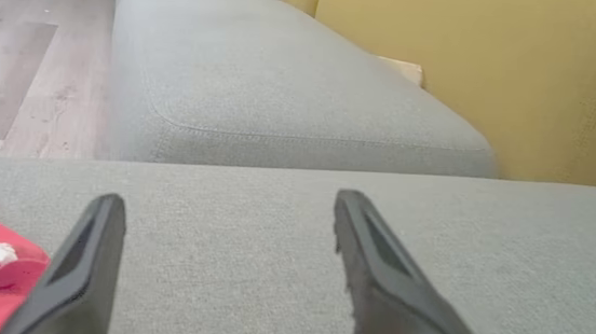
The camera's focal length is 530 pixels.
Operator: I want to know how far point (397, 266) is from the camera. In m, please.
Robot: 0.090 metres.
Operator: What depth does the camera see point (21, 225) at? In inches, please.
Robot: 13.0 inches.
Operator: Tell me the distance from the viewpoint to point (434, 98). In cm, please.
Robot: 100.4 centimetres.
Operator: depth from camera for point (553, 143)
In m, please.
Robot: 0.836 metres.
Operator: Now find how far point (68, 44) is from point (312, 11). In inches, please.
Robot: 38.4 inches.
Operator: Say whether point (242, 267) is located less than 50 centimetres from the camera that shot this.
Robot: Yep.
